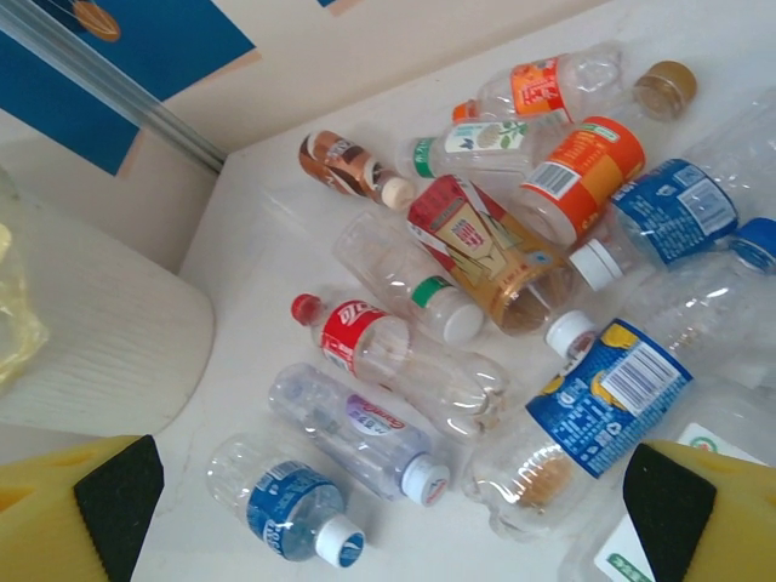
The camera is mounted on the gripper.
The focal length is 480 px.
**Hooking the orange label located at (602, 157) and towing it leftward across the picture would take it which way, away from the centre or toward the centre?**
toward the centre

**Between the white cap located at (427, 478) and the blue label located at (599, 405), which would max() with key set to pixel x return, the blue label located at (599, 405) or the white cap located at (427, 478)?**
the blue label

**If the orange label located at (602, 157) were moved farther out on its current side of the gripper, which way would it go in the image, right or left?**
right

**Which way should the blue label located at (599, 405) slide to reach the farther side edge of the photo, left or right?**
left

